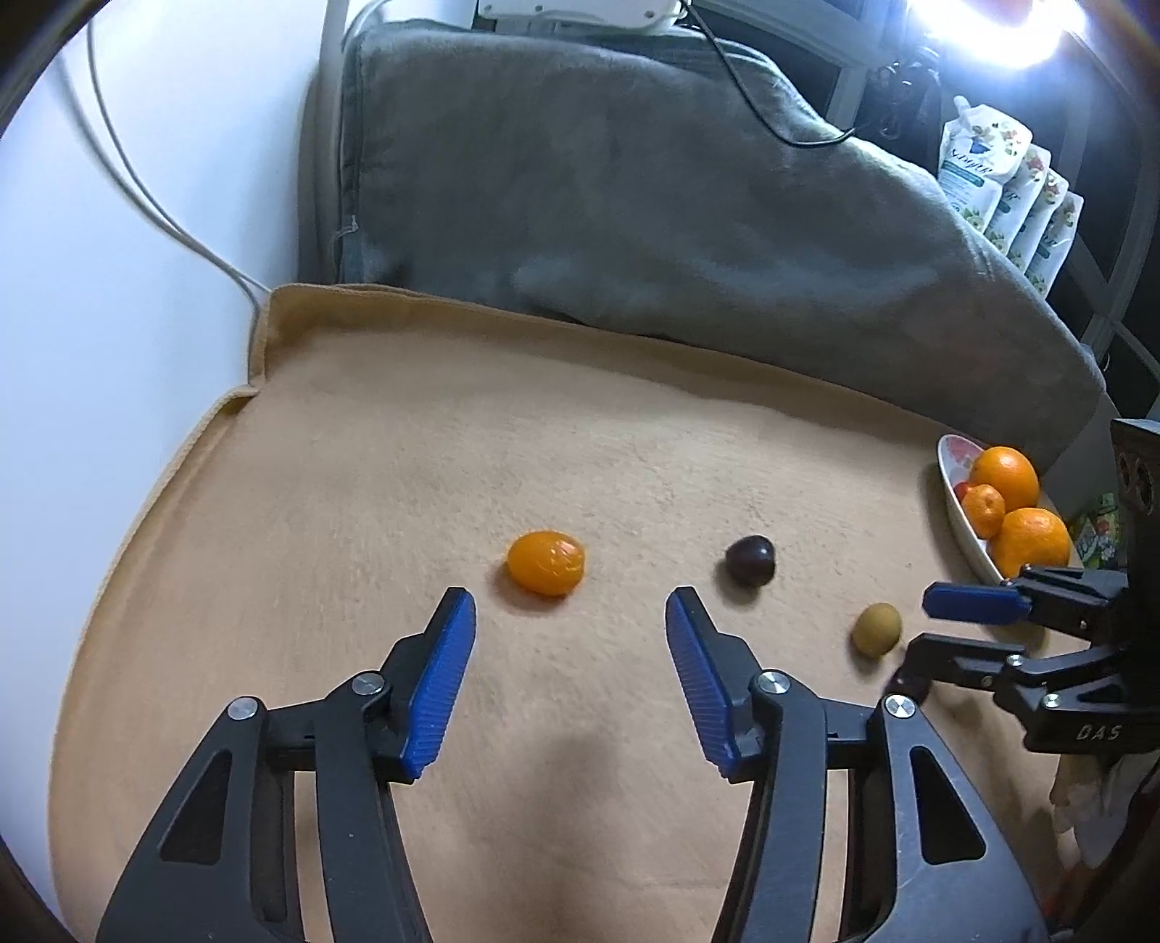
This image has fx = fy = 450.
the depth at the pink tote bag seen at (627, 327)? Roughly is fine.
not in this picture

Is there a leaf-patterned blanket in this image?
no

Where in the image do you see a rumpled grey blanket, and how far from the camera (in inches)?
(617, 196), 8 inches

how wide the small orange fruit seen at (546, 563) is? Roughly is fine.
roughly 1 inch

